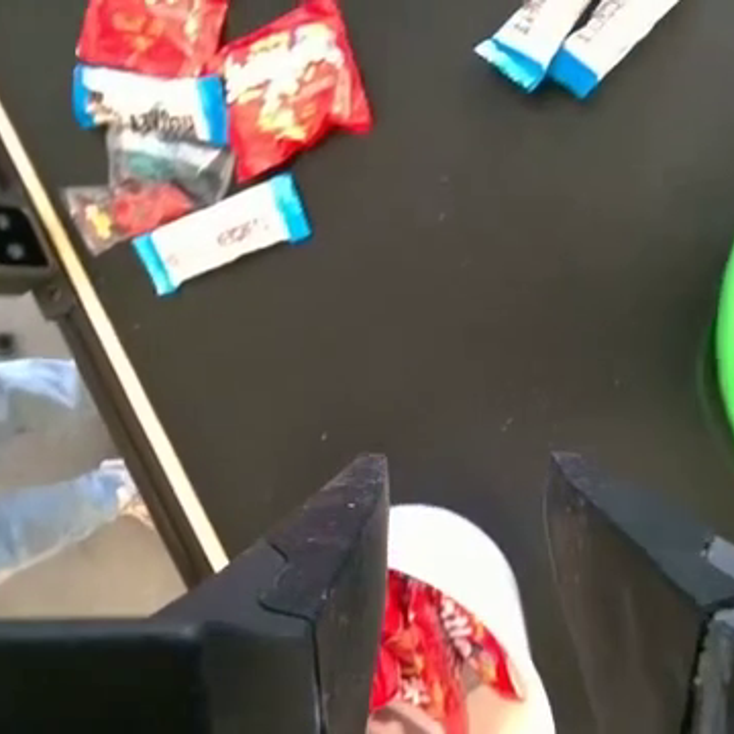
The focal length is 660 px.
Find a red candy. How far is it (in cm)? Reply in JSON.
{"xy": [294, 92], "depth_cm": 33.5}
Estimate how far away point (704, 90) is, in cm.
30.8
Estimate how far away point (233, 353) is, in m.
0.370
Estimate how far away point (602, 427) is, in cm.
33.1
